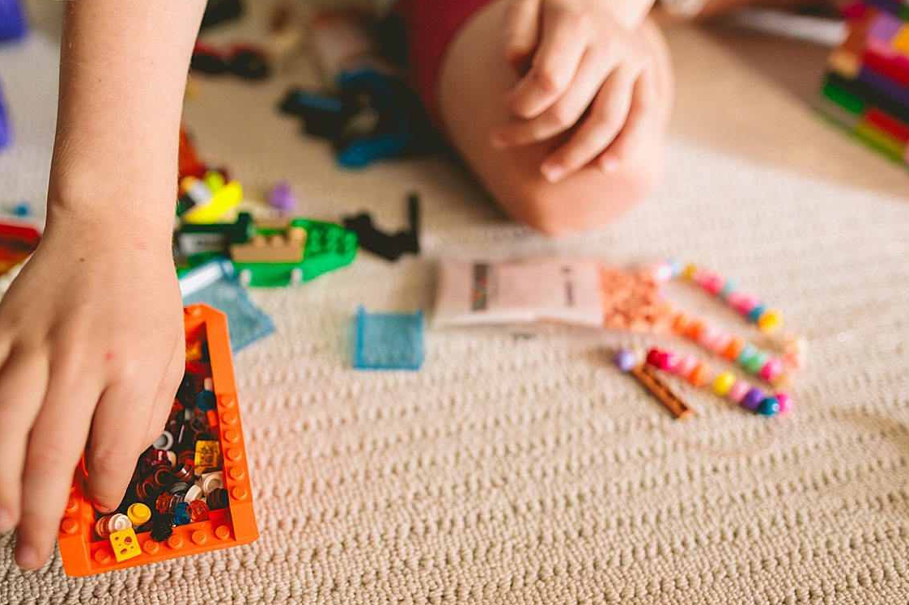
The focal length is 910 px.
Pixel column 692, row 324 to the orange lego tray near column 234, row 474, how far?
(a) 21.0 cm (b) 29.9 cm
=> a
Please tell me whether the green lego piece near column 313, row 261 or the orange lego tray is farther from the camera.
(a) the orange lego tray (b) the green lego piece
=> b
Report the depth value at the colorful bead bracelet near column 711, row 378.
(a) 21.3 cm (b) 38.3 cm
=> b
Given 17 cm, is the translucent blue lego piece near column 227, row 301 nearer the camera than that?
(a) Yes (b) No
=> b
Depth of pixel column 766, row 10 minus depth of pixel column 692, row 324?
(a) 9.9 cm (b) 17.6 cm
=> b
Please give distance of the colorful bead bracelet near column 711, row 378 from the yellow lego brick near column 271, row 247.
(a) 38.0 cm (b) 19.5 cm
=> b
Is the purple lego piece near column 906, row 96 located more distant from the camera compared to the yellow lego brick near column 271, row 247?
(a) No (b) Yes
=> b
